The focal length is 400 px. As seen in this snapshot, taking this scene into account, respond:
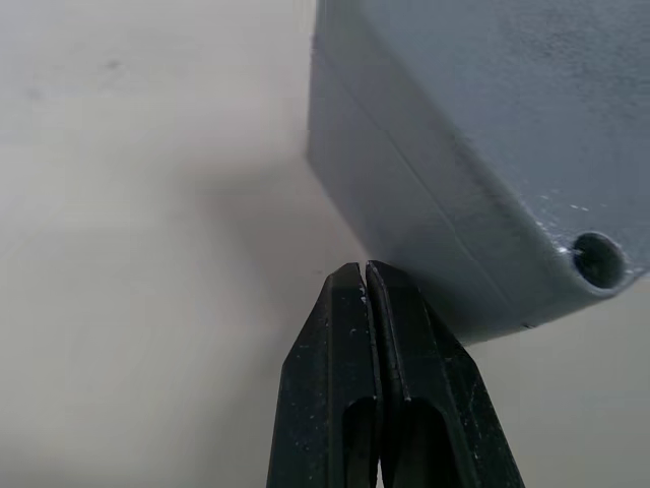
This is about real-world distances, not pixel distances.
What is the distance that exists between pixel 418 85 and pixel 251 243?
5.8cm

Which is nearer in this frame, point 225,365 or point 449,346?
point 449,346

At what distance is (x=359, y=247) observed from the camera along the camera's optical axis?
0.106 metres

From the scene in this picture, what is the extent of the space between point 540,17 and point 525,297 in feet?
0.159

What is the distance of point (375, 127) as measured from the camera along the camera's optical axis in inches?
2.89

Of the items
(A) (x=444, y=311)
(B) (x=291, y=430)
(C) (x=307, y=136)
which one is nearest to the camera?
(B) (x=291, y=430)

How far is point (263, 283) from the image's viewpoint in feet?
0.323

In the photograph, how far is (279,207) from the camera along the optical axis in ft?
0.355

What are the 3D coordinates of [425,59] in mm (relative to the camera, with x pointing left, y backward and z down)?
(-16, -64, -29)

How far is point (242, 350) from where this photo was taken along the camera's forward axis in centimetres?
9.1

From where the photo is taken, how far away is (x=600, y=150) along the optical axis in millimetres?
61

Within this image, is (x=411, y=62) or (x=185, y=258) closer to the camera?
(x=411, y=62)

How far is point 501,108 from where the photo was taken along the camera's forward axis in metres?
0.062

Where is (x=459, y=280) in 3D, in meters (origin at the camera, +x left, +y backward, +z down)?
(-0.024, -0.072, 0.007)

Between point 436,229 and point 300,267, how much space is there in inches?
1.63

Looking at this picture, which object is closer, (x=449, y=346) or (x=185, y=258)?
(x=449, y=346)

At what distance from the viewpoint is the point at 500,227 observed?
6.2cm

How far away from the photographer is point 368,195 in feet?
0.286

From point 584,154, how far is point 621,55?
23 mm

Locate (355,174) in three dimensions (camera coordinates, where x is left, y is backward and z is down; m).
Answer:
(-0.007, -0.088, -0.015)

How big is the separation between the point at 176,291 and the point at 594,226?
85 millimetres

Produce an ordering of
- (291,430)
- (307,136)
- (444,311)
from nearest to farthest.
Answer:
(291,430) < (444,311) < (307,136)

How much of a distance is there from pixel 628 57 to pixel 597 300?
4.4cm
